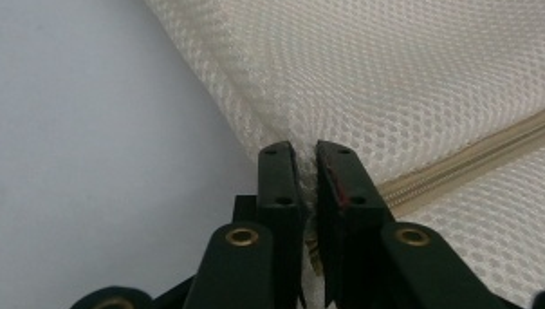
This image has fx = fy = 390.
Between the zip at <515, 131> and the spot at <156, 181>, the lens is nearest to the spot at <156, 181>.
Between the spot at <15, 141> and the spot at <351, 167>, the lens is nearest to the spot at <351, 167>.
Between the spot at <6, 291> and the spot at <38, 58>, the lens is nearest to the spot at <6, 291>.
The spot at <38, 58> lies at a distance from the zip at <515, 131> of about 21.1 centimetres.
